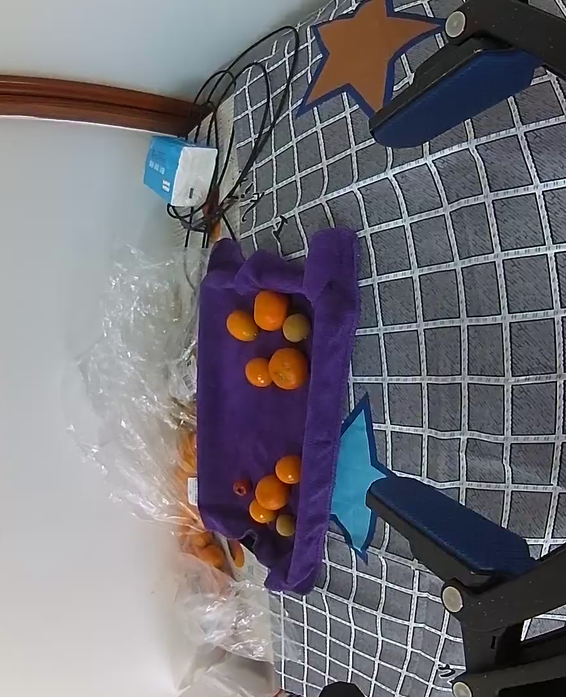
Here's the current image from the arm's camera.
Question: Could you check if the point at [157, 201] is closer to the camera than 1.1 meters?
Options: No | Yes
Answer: Yes

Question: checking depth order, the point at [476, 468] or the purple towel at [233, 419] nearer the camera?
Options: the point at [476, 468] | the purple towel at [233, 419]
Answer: the point at [476, 468]

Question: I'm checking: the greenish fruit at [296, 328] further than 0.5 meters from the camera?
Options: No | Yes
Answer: No

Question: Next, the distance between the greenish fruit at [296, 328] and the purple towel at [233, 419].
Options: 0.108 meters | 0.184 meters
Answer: 0.184 meters

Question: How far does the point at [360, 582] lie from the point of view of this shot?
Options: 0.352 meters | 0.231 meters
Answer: 0.352 meters

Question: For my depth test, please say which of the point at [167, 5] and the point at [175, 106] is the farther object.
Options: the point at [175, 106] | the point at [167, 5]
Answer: the point at [175, 106]

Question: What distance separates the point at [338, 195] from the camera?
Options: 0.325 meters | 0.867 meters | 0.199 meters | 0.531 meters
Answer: 0.325 meters

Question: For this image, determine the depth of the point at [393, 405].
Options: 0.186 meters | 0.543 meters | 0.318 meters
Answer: 0.318 meters

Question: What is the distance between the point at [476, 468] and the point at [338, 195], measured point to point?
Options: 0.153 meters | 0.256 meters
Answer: 0.256 meters

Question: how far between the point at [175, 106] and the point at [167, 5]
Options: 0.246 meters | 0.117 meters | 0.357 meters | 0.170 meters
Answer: 0.246 meters

